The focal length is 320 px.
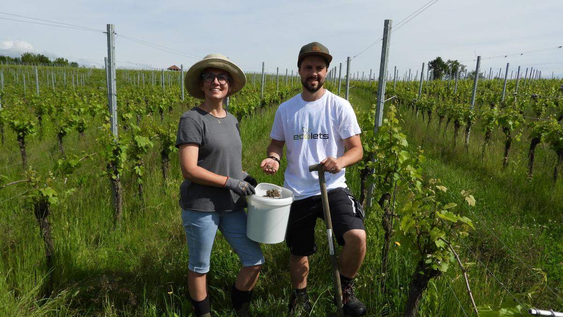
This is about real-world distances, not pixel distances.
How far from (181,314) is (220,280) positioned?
1.38 ft

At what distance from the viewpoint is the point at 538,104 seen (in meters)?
9.91

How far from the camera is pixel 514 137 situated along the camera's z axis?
7672 millimetres

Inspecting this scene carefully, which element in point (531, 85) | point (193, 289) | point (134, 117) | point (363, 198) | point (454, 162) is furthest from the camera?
point (531, 85)

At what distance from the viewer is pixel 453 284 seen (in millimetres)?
2334

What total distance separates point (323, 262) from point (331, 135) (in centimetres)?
121

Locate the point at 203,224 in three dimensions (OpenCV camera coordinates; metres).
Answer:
(-0.49, 0.42, 1.99)

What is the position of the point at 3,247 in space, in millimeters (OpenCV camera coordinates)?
(-2477, 796, 2816)

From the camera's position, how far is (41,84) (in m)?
29.9

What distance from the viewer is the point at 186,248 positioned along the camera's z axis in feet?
9.67

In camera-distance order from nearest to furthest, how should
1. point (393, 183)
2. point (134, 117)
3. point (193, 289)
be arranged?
point (193, 289), point (393, 183), point (134, 117)

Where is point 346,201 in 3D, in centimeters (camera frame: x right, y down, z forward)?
(45, 30, 219)

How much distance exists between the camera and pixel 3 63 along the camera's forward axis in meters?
56.6

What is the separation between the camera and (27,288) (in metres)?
2.40

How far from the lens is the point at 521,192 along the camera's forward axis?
4816mm

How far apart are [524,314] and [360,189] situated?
3.37 m

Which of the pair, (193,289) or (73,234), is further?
(73,234)

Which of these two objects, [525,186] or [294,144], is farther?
[525,186]

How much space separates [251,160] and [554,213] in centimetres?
456

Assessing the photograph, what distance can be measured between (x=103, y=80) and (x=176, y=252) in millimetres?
42249

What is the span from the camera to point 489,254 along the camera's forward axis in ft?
10.5

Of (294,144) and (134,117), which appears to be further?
(134,117)

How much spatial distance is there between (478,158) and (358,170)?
3.27m
